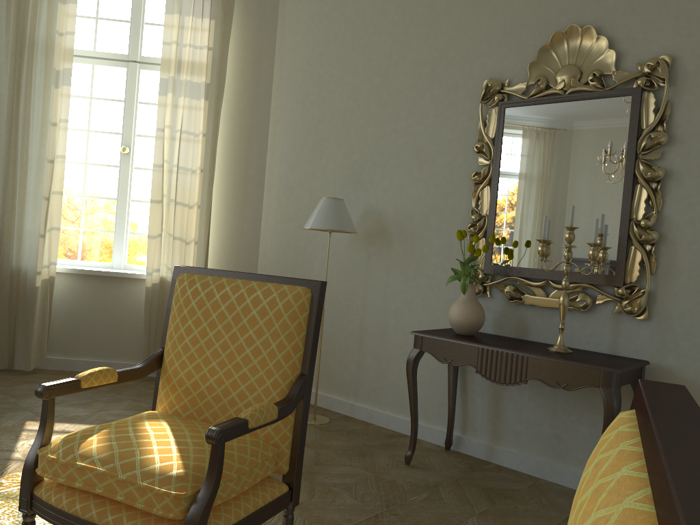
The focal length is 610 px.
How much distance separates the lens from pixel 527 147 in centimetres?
355

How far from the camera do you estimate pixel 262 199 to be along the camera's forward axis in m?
5.16

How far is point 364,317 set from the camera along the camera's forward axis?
4376 mm

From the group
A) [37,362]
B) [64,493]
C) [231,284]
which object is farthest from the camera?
[37,362]

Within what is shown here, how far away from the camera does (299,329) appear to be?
2087 millimetres

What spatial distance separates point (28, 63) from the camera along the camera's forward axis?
4.83m

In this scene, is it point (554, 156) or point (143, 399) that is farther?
point (143, 399)

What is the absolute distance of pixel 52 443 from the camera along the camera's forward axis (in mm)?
1858

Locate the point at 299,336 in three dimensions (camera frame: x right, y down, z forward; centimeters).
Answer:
(-17, 26, 209)

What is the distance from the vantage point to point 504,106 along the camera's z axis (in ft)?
12.0

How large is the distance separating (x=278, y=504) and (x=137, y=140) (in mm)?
4230

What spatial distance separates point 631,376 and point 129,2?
197 inches

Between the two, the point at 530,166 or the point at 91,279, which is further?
the point at 91,279

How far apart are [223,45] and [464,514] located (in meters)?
3.94

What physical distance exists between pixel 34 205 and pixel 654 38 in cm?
447

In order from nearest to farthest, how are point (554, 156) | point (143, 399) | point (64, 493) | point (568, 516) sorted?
point (64, 493), point (568, 516), point (554, 156), point (143, 399)

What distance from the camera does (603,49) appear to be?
3.31 metres

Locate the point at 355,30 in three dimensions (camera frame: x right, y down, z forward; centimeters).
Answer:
(4, -174, 455)

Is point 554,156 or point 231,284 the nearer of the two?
point 231,284

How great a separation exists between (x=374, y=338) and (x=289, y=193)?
144 cm

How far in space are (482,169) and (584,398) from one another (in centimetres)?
149

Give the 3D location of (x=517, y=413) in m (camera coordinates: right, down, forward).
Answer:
(0.99, 0.89, 3.58)

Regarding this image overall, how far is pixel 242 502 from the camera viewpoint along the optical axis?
72.6 inches
